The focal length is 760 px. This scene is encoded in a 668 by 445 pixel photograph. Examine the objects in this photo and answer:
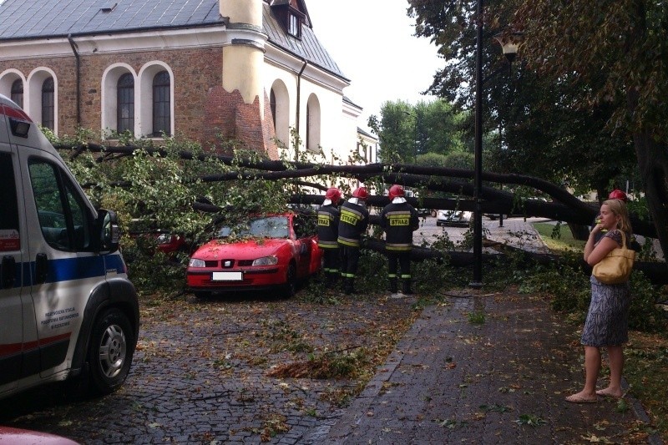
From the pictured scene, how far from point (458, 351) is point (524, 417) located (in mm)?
2813

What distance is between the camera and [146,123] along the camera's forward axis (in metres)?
31.2

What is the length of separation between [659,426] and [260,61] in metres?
26.3

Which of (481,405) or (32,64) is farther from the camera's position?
(32,64)

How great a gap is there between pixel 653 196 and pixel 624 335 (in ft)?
16.3

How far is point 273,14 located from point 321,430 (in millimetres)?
30652

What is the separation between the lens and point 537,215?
16344 mm

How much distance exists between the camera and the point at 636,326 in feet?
34.6

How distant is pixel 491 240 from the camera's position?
1741 cm

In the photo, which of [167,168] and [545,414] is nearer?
[545,414]

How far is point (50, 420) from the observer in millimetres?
6117

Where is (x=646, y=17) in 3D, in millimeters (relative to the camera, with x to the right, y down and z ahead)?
(3691, -2425, 9023)

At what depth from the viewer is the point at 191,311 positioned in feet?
41.1

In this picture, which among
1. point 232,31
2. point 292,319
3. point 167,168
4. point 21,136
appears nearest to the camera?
point 21,136

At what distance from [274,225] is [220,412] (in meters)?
8.26

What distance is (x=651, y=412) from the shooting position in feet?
20.5

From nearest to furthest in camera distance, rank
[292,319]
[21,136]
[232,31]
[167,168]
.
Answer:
[21,136] → [292,319] → [167,168] → [232,31]

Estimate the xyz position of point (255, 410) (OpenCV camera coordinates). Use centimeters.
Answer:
(-67, 159, 646)

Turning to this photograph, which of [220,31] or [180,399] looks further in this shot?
[220,31]

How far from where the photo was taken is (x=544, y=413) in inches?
242

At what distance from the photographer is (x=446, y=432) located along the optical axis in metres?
5.69

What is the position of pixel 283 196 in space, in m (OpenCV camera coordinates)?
(-1.04, -0.53, 15.71)

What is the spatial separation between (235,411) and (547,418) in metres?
2.55
